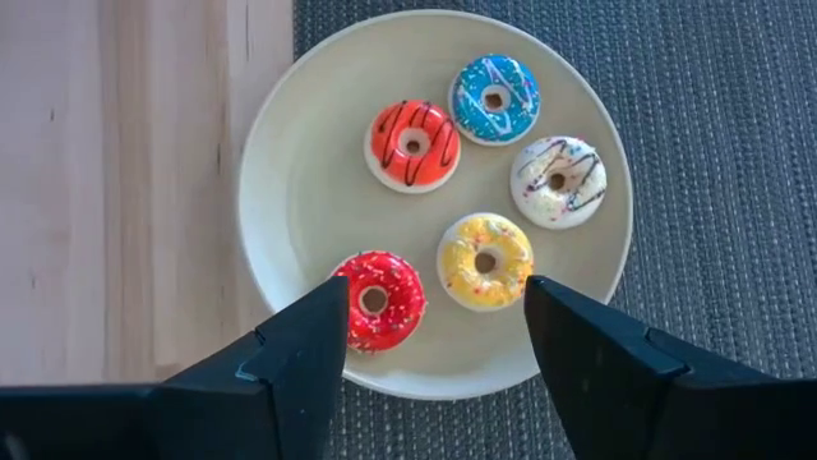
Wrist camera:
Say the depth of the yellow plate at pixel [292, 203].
219 millimetres
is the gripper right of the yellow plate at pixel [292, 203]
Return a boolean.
True
